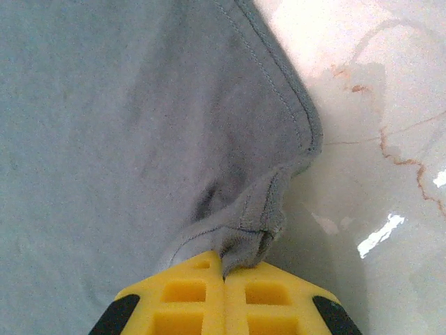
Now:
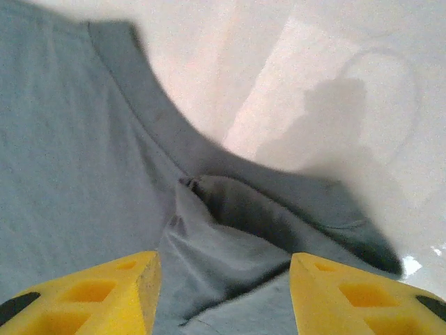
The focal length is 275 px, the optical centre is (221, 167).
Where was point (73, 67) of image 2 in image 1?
out of view
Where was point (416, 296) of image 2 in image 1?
on the gripper
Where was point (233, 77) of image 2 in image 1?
out of view
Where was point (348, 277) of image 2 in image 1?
on the gripper
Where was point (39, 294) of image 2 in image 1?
on the gripper
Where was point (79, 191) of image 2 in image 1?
out of view
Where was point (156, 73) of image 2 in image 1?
out of view
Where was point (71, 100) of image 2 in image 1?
out of view
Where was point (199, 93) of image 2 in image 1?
out of view
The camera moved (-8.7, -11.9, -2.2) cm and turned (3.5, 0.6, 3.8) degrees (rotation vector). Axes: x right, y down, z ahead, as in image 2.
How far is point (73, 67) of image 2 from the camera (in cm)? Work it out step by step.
In image 1: out of view, so can't triangulate
Depth by eye ≈ 19.2 cm
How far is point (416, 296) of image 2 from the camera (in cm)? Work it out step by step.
In image 1: it moves with the camera, so can't triangulate
Depth by eye ≈ 6.4 cm
